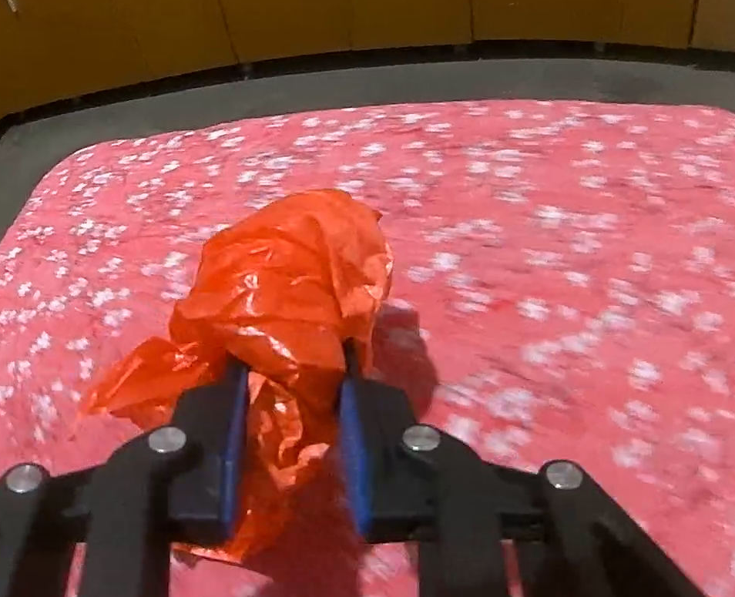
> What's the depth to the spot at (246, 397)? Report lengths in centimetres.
9.4 cm
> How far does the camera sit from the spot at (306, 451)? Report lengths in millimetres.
105 mm
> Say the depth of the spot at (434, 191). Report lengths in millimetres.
232 mm
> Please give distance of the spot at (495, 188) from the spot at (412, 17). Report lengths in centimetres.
125.2 cm
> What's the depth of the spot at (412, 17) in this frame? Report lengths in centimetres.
121.7 cm
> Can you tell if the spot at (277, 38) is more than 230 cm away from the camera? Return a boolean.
false
